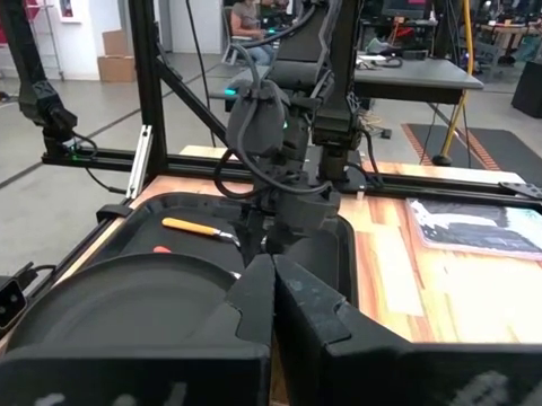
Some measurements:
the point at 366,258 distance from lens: 0.538 m
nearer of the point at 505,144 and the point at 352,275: the point at 352,275
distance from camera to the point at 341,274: 0.499 m
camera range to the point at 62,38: 4.827 m
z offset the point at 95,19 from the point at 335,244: 4.179 m
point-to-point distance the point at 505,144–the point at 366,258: 3.591 m
